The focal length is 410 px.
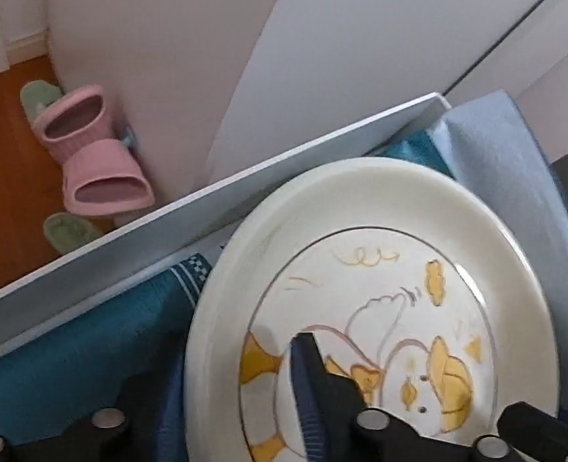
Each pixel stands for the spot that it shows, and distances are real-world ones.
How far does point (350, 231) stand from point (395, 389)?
0.060 metres

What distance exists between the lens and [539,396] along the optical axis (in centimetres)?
14.9

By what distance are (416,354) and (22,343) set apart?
138 millimetres

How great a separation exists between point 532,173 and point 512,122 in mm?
25

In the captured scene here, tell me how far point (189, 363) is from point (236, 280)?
27 mm

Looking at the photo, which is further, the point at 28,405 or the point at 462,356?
the point at 462,356

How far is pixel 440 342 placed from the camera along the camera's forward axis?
14.9 cm

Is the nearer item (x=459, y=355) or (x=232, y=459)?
(x=232, y=459)

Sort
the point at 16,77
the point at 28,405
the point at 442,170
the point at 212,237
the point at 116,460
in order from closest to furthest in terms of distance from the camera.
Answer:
the point at 116,460 → the point at 28,405 → the point at 212,237 → the point at 442,170 → the point at 16,77

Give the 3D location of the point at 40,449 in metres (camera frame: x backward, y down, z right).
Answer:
(-0.063, 0.045, -0.049)

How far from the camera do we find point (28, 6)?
0.680m

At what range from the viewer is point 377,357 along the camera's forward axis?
5.38 inches

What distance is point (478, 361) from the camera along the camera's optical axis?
6.06 inches

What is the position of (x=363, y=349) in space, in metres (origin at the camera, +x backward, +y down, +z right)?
(-0.135, 0.041, 0.028)

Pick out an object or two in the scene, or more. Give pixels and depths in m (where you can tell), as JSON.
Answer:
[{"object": "white plate", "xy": [373, 233], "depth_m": 0.148}, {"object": "folded blue cloth", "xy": [498, 148], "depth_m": 0.165}, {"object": "white table", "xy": [137, 240]}]

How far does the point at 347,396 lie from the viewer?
8.8 cm

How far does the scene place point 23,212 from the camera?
2.280 feet

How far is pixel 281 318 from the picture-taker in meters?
0.126
